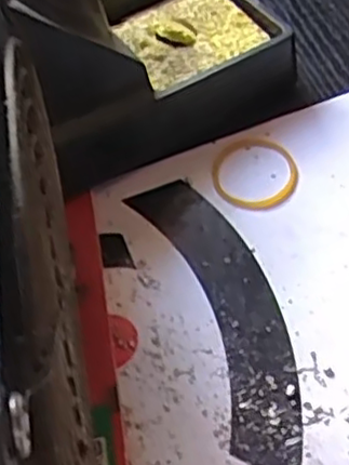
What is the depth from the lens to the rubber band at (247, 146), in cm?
26.2
